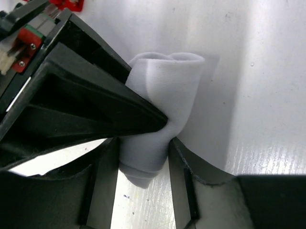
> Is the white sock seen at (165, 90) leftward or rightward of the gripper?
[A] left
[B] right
[B]
